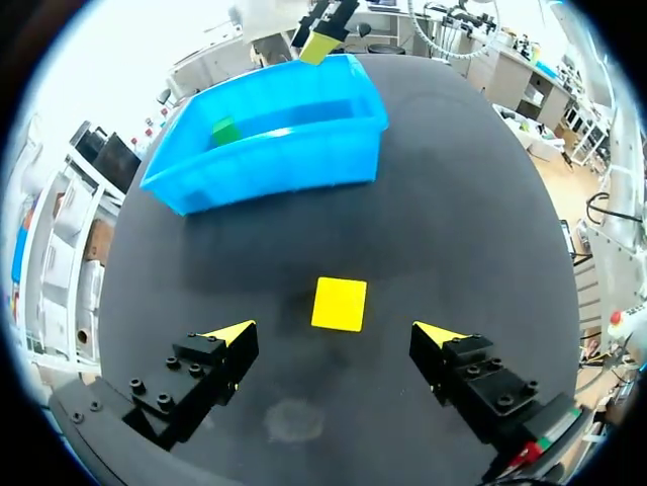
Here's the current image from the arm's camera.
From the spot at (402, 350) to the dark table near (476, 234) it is 12.1 centimeters.
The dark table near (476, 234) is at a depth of 16.2 centimeters.
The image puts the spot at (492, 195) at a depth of 17.4 centimeters.
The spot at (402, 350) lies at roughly 13.6 centimeters from the camera.
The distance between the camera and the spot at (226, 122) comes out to 20.7 centimeters.
